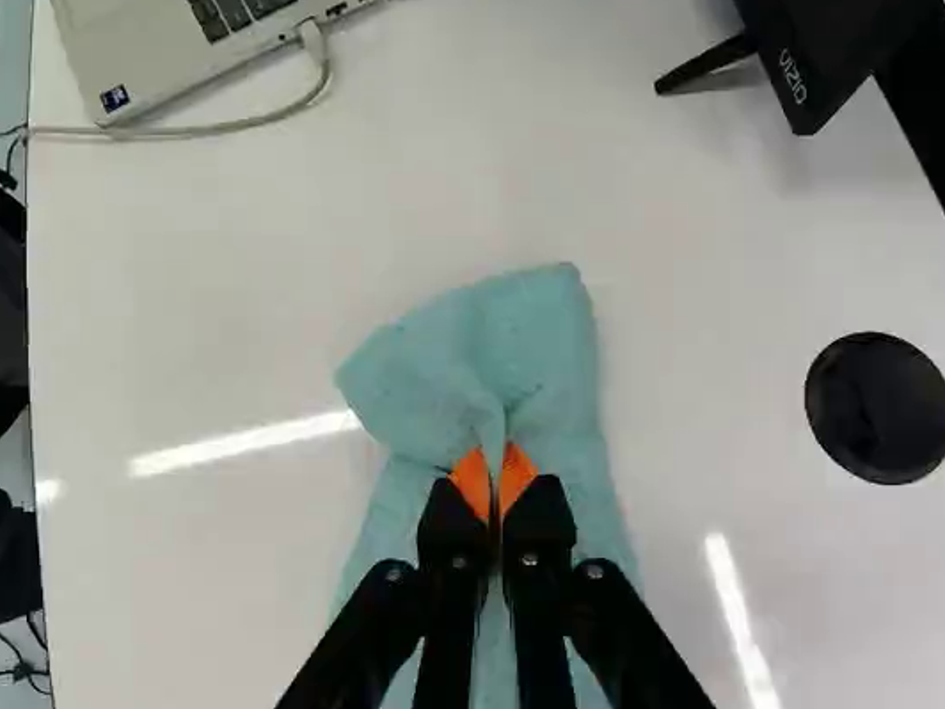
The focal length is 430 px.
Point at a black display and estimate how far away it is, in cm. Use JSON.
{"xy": [830, 27], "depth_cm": 20.0}
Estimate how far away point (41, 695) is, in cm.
94.3
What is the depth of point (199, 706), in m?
0.222
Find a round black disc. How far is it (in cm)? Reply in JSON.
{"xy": [881, 413], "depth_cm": 24.5}
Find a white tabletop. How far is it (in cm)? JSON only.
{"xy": [174, 302], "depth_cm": 26.5}
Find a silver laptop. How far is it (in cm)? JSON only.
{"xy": [210, 0], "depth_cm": 29.7}
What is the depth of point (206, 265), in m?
0.270
